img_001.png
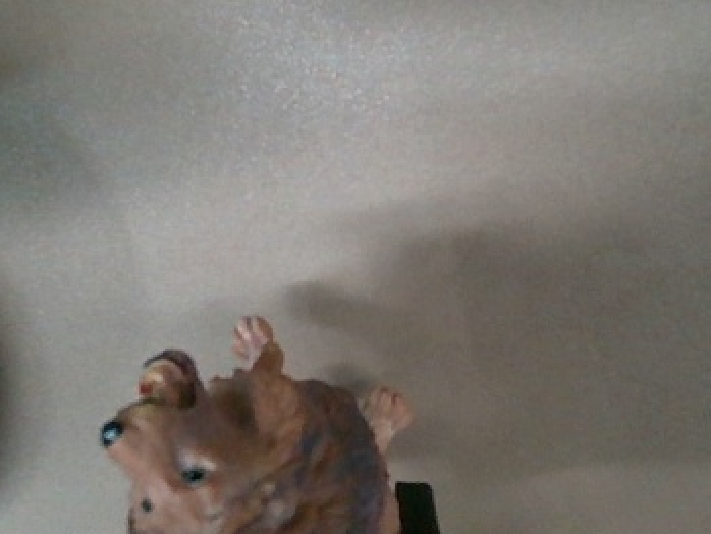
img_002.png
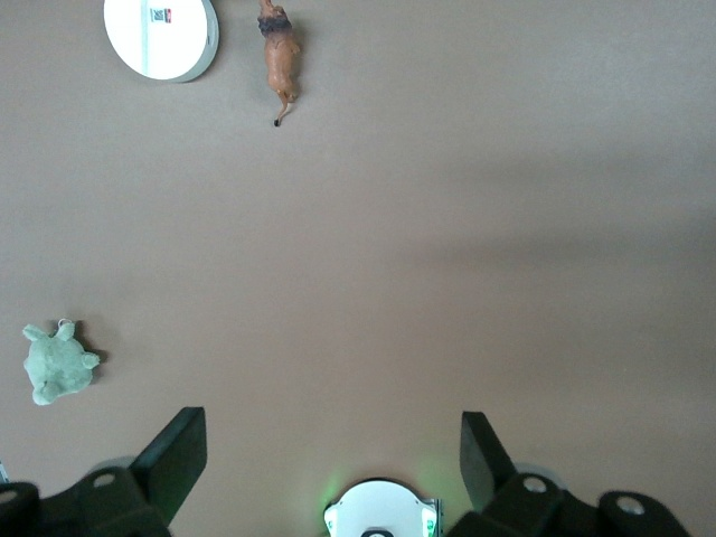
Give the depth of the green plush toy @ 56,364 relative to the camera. Its depth is about 62.3 cm.
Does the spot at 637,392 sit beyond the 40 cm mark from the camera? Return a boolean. True
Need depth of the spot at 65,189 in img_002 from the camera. I'd say 58.0 cm.
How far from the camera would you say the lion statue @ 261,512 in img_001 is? 9.9 cm.
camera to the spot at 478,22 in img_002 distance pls Looks like 49.5 cm.
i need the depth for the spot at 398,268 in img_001 Close to 17.0 cm.
